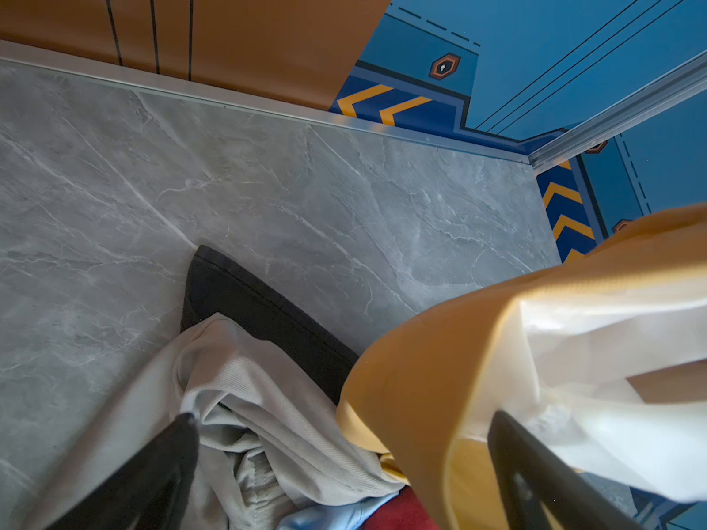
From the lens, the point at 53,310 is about 25 cm away.
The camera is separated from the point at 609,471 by 11 cm.
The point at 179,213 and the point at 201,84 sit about 18 cm from each other.
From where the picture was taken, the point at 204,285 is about 31 cm away.
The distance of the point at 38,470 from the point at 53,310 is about 12 cm.
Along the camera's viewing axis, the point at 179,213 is 32 cm out.
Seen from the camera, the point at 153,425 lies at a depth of 25 cm.
